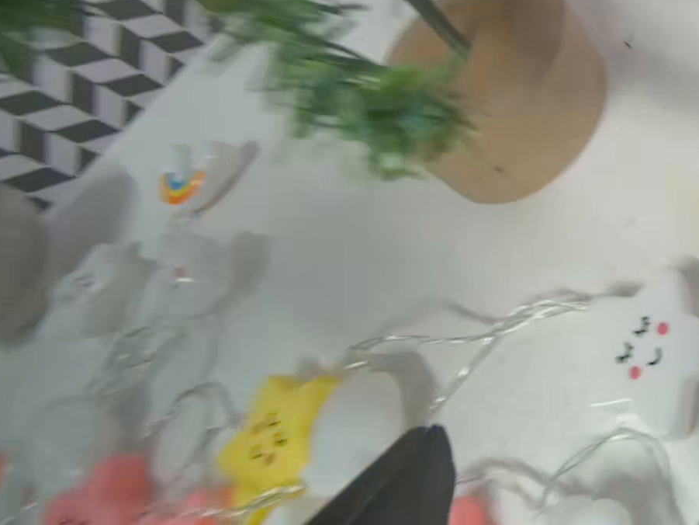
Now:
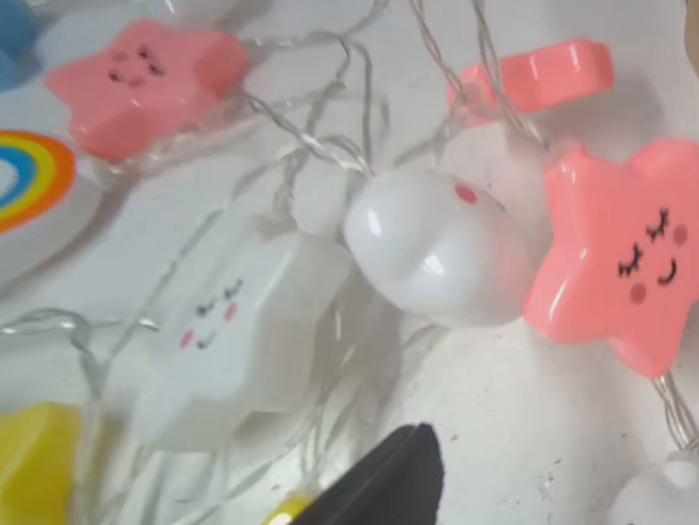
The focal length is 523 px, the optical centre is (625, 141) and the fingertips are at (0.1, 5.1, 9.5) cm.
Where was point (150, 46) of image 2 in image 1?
[66, 512]
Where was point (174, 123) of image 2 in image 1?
out of view
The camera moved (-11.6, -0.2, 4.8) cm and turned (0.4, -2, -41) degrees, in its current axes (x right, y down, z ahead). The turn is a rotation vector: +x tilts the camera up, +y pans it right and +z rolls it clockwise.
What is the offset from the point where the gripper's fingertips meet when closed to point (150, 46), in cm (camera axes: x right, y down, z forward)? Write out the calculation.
Same point in image 1: (66, 512)
Lens distortion: small, but non-square pixels can throw off triangulation
Estimated depth ~ 21.0 cm
Right of the camera ~ -19.2 cm
Down from the camera ~ -3.6 cm
From the fingertips = (right, down, depth) - fingertips = (-19.2, -3.6, 21.0) - (0.1, 5.1, 9.5) = (-19.3, -8.7, 11.5) cm
Between the fingers? no
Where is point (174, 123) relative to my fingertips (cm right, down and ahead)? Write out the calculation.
Same point in image 1: out of view, so can't triangulate
Estimated depth ~ 20.0 cm
Right of the camera ~ -17.4 cm
Down from the camera ~ -0.7 cm
From the fingertips = (right, down, depth) - fingertips = (-17.4, -0.7, 20.0) - (0.1, 5.1, 9.5) = (-17.5, -5.8, 10.5) cm
Between the fingers? no
